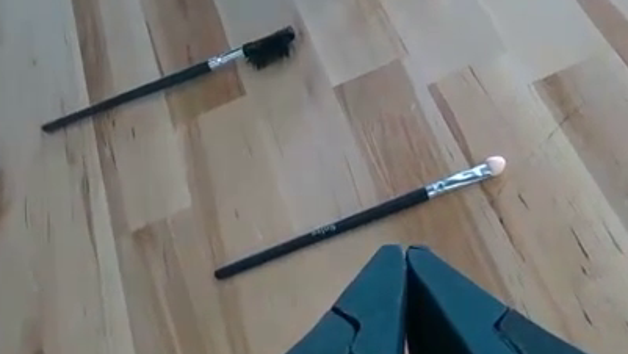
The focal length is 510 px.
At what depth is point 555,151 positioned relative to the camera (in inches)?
8.81

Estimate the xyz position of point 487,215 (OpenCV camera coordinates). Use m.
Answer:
(0.078, 0.017, 0.220)

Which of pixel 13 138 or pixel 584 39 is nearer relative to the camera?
pixel 584 39

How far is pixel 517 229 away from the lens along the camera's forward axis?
0.215 meters

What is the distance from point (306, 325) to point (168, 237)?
8.4 centimetres

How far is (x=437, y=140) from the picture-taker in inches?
9.48

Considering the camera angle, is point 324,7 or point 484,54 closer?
point 484,54

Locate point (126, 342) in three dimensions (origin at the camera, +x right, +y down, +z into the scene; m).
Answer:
(-0.086, 0.076, 0.242)

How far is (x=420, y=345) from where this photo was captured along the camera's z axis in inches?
3.36

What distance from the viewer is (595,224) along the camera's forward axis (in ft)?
0.679

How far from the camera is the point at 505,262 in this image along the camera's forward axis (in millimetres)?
211

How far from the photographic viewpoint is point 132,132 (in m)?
0.288

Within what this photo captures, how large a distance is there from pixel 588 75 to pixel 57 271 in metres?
0.280

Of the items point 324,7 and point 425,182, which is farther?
point 324,7

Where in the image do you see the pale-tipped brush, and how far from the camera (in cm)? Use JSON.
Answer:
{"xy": [353, 223], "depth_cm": 23.4}

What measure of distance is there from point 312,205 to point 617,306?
5.44 inches

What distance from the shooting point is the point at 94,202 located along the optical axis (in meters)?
0.277

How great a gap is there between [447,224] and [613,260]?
7.0 cm
